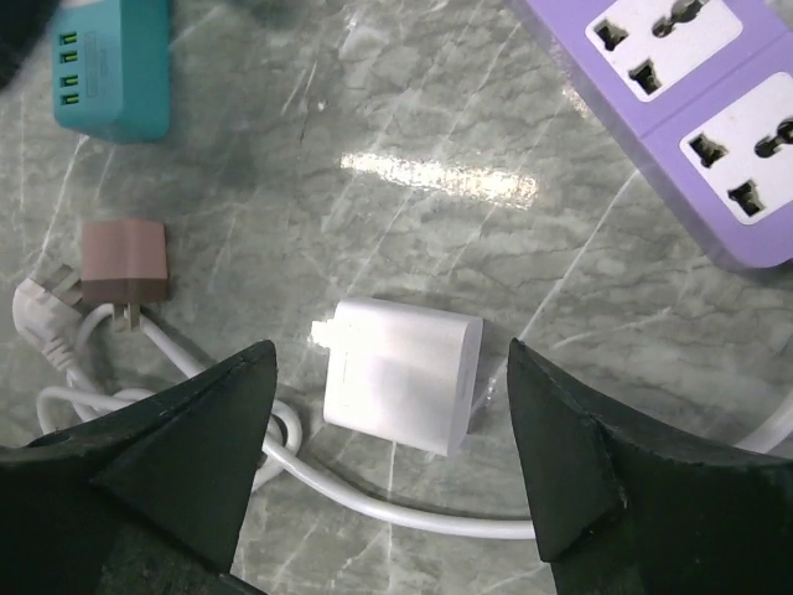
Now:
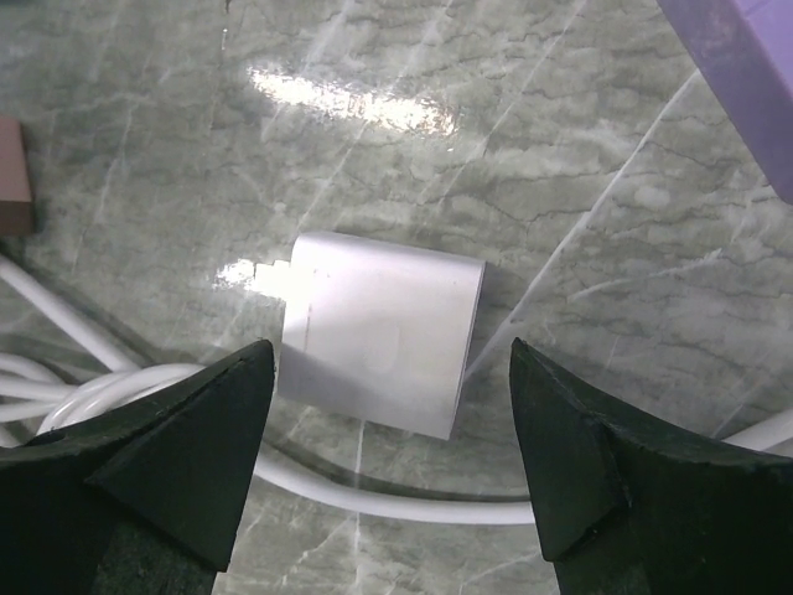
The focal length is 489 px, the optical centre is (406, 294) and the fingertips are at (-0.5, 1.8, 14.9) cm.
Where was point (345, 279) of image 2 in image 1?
[371, 331]
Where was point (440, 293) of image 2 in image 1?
[440, 340]
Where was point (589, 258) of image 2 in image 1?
[564, 315]
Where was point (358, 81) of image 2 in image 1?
[389, 187]
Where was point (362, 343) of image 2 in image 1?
[382, 379]
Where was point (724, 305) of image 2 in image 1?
[678, 353]
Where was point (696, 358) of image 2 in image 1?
[660, 398]
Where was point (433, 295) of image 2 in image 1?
[435, 342]
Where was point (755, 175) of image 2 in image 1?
[692, 247]
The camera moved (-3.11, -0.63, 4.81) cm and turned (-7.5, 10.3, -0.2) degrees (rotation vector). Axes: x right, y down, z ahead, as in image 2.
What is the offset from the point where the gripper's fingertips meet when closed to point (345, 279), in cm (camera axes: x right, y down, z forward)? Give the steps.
In image 1: (371, 331)
Lens distortion: small
With the camera's turn undone = (371, 331) rotated by (7.5, -10.3, 0.2) degrees = (280, 267)
Shift in x = 280 − 345 = -65 px
Pixels from centre = 280 − 406 = -126 px
Depth = (focal length × move right − pixels from centre × move ahead) ÷ shift = (489 × (-3.11) − (-126) × 4.81) ÷ (-65) = (-1520.79 − (-606.06)) ÷ (-65) = -914.73 ÷ (-65) = 14.1 cm
Right of the camera = (x − centre x) × depth ÷ focal length = (345 − 406) × 14.1 ÷ 489 = -1.8 cm
Down from the camera = (y − centre y) × depth ÷ focal length = (279 − 294) × 14.1 ÷ 489 = -0.4 cm
Offset = (right, down, depth) − fingertips = (-1.8, -0.4, 14.1) − (-0.5, 1.8, 14.9) = (-1.3, -2.2, -0.8) cm
If I closed now, would that point be between the fingertips? no
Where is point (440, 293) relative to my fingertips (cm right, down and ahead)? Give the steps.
In image 1: (440, 340)
Lens distortion: small
With the camera's turn undone = (440, 340) rotated by (7.5, -10.3, 0.2) degrees = (352, 276)
Shift in x = 352 − 440 = -88 px
Pixels from centre = 352 − 406 = -54 px
Depth = (focal length × move right − pixels from centre × move ahead) ÷ shift = (489 × (-3.11) − (-54) × 4.81) ÷ (-88) = (-1520.79 − (-259.74)) ÷ (-88) = -1261.05 ÷ (-88) = 14.3 cm
Right of the camera = (x − centre x) × depth ÷ focal length = (440 − 406) × 14.3 ÷ 489 = 1.0 cm
Down from the camera = (y − centre y) × depth ÷ focal length = (293 − 294) × 14.3 ÷ 489 = 0.0 cm
Offset = (right, down, depth) − fingertips = (1.0, 0.0, 14.3) − (-0.5, 1.8, 14.9) = (1.5, -1.8, -0.6) cm
If I closed now, would that point be between the fingertips? maybe
